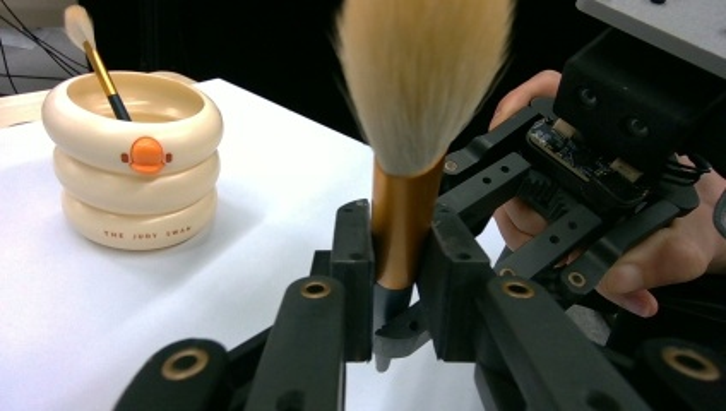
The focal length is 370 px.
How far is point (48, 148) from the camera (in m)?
0.324
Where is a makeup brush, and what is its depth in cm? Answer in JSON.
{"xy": [404, 213], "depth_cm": 7.9}
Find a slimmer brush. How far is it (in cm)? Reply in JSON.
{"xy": [101, 72], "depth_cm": 24.4}
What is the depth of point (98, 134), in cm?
20.5
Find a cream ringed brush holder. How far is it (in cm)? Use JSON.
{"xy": [134, 161], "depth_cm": 21.2}
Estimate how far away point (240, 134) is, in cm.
43.6
